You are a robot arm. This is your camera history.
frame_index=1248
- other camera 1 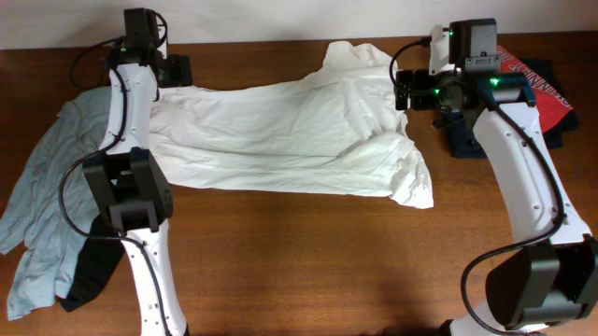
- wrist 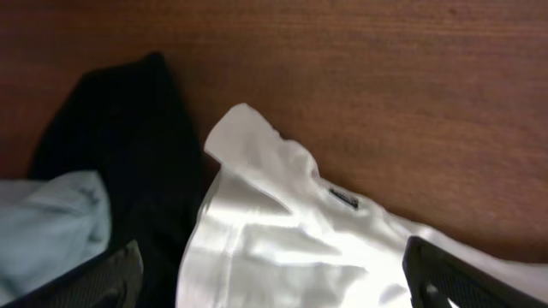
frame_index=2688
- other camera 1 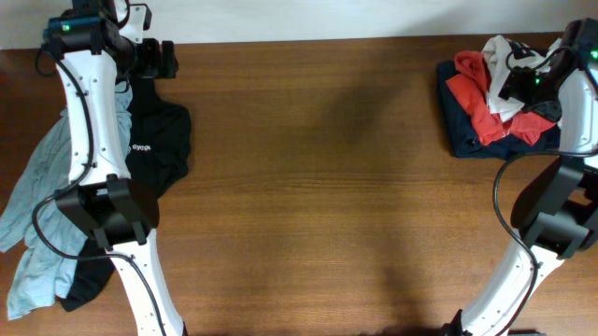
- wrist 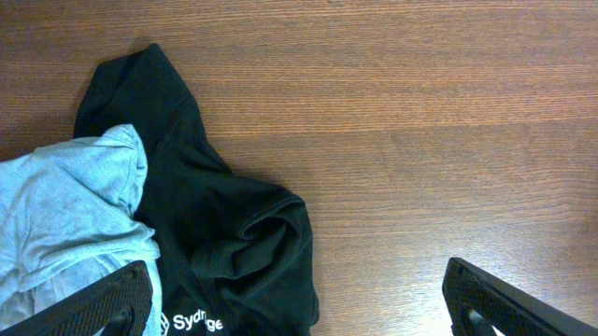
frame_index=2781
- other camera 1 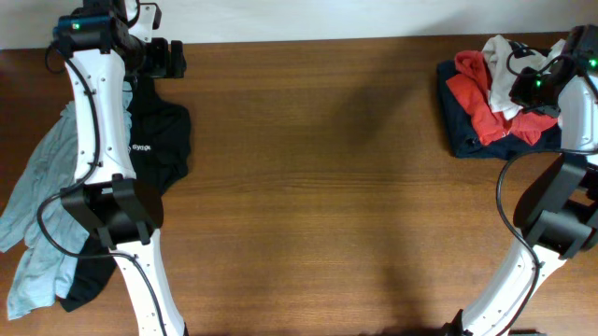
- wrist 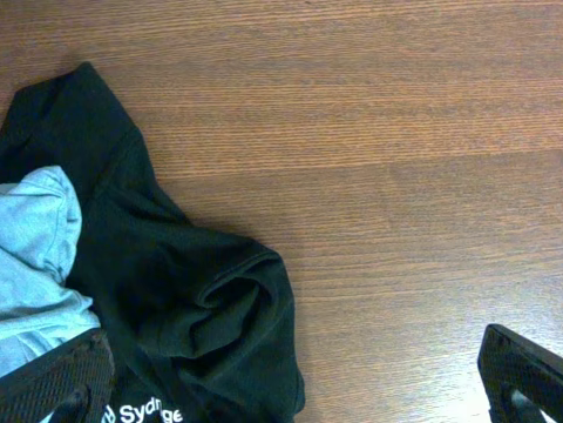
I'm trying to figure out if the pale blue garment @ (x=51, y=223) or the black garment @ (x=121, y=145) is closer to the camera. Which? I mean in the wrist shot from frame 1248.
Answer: pale blue garment
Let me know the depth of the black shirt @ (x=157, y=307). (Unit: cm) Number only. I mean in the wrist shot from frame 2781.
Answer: 26.8
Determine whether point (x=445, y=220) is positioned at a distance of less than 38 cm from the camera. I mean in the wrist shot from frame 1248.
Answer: Yes
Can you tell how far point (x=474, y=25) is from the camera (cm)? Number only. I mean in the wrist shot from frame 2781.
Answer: 30.8
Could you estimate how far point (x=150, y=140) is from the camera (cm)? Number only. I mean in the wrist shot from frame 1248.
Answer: 16.0
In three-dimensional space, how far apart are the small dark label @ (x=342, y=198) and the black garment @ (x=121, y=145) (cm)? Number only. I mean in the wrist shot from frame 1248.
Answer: 13.1
